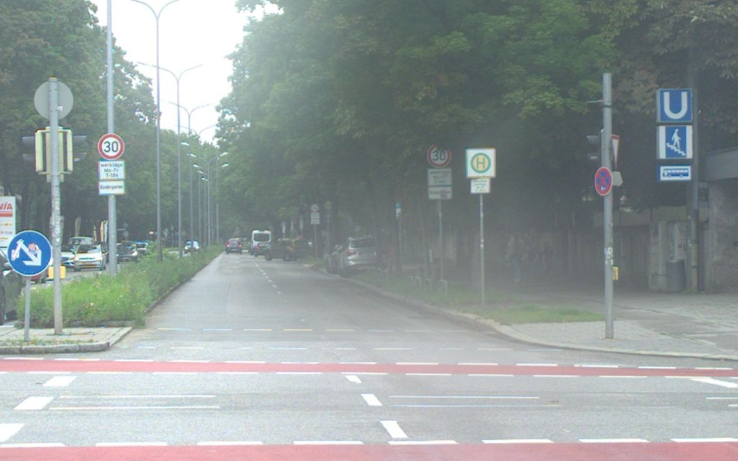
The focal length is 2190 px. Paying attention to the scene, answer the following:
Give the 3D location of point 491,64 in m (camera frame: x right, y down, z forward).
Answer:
(2.82, -3.82, 51.07)

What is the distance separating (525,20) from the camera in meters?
46.2

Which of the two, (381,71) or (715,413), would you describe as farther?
(381,71)

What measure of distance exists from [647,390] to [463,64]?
30.8m

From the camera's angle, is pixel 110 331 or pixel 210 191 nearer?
pixel 110 331

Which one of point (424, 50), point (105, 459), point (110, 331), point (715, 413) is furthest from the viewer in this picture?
point (424, 50)

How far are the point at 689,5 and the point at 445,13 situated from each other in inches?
202

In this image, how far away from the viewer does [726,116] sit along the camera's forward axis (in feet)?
158

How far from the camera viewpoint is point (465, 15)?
48.7 m

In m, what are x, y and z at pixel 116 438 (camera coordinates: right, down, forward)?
(-1.91, 1.56, 16.50)

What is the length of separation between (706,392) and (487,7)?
29.5 meters

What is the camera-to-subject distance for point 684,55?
184ft

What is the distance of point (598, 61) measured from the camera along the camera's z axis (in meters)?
47.0

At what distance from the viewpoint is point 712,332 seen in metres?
33.3

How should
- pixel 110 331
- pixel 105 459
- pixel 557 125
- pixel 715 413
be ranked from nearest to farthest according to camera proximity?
pixel 105 459, pixel 715 413, pixel 110 331, pixel 557 125

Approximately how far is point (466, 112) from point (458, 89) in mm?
1782

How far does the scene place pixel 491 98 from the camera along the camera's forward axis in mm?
49605

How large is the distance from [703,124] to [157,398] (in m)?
28.6

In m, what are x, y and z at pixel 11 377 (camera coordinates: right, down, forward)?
(-3.83, 1.56, 23.31)

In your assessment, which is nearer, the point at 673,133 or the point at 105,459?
the point at 105,459

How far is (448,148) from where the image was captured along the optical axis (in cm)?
5415

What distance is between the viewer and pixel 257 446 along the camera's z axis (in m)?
15.9

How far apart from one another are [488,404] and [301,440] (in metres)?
3.95
